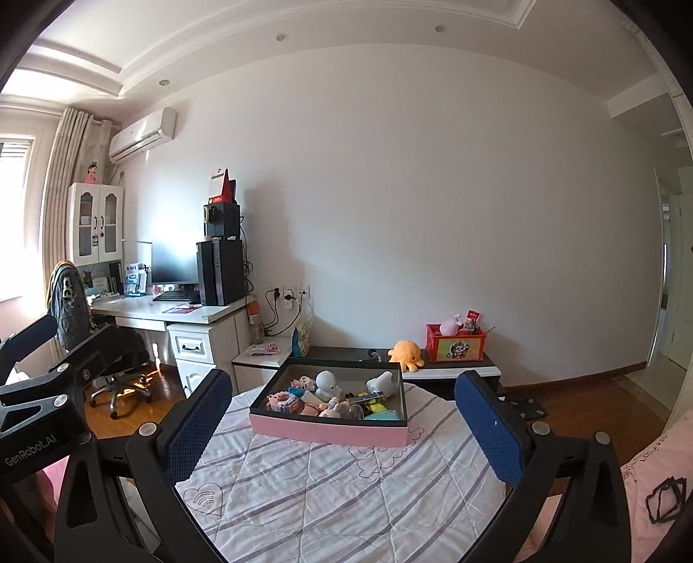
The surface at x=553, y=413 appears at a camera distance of 1.3 m.
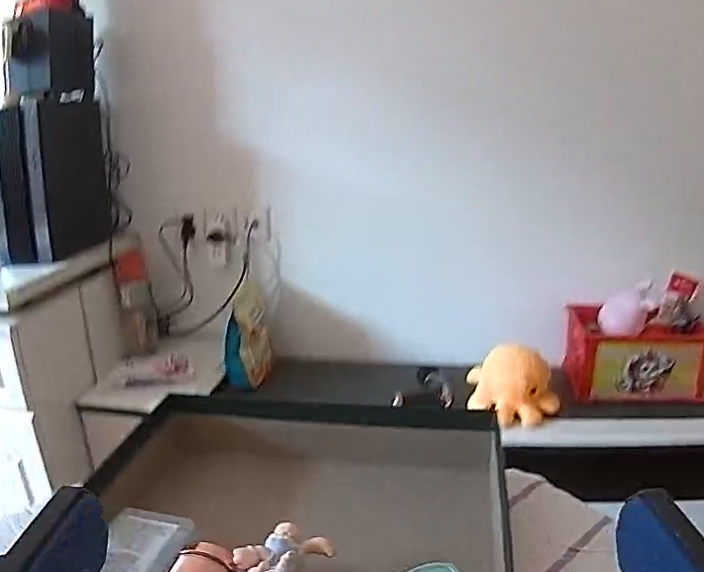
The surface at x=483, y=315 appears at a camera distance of 1.5 m.
